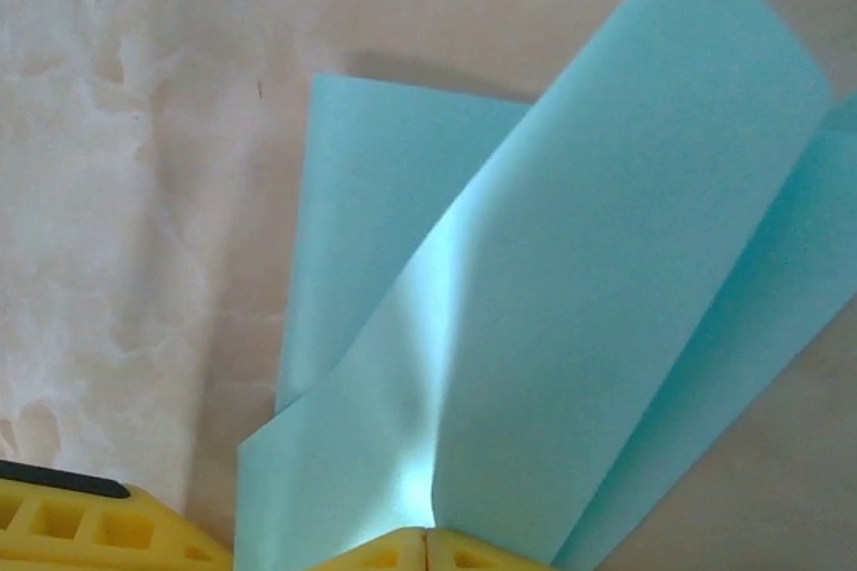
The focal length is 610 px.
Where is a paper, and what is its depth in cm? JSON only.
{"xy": [477, 383], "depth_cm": 8.3}
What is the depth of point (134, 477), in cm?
14.3
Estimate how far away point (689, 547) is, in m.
0.07
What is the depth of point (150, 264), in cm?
13.3
